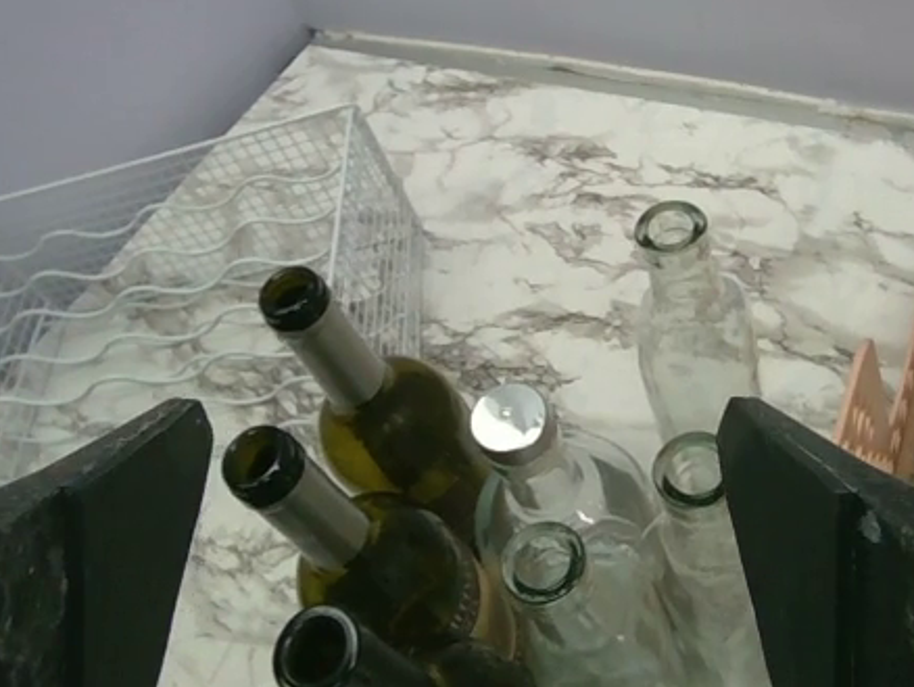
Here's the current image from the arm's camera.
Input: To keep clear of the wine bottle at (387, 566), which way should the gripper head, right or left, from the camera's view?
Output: right
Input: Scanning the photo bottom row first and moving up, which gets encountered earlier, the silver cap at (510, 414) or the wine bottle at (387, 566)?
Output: the wine bottle
